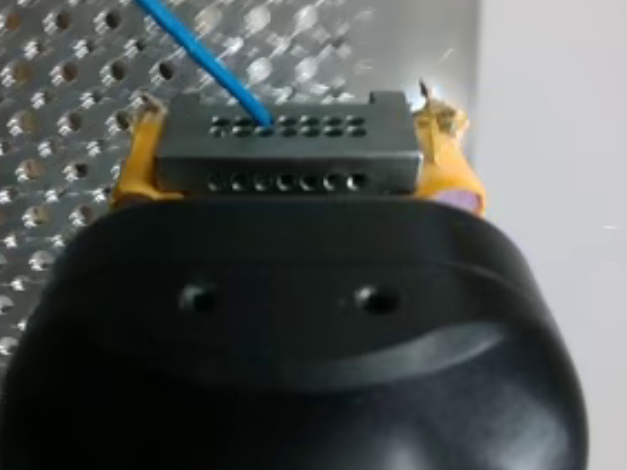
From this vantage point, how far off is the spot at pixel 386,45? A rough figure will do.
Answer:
That's 29 cm.
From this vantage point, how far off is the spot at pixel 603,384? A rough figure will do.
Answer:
That's 36 cm.
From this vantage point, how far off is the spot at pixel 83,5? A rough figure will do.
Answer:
That's 26 cm.
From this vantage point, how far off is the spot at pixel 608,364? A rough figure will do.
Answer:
That's 35 cm.
